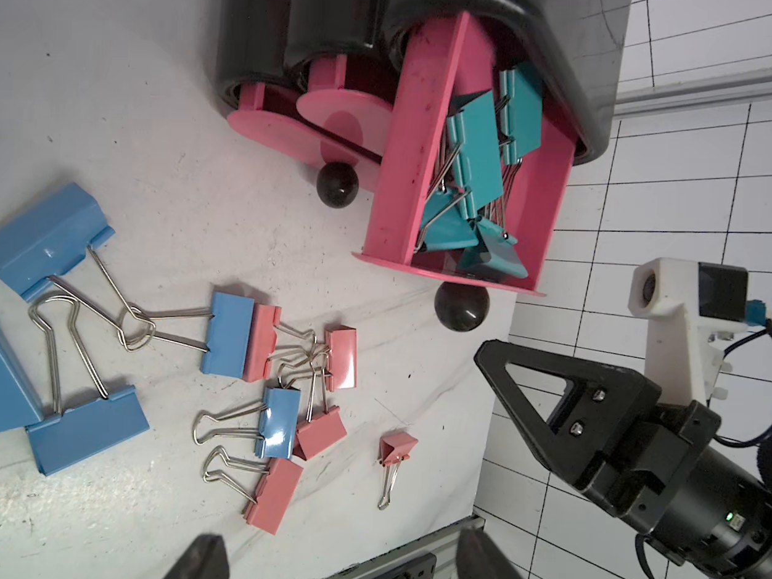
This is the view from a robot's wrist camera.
gripper tip distance to the clip near 77,433 (inches): 6.8
